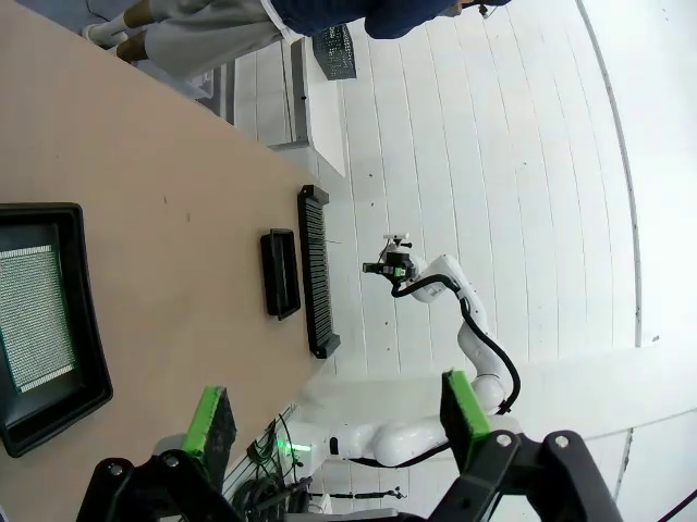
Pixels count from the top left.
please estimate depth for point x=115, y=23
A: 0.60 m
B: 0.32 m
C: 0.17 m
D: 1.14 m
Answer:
D
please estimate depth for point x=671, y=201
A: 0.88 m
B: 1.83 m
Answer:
B
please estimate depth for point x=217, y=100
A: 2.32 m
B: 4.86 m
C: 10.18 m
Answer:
A
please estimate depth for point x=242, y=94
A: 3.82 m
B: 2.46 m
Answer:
B
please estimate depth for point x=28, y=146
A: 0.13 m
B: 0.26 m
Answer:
B
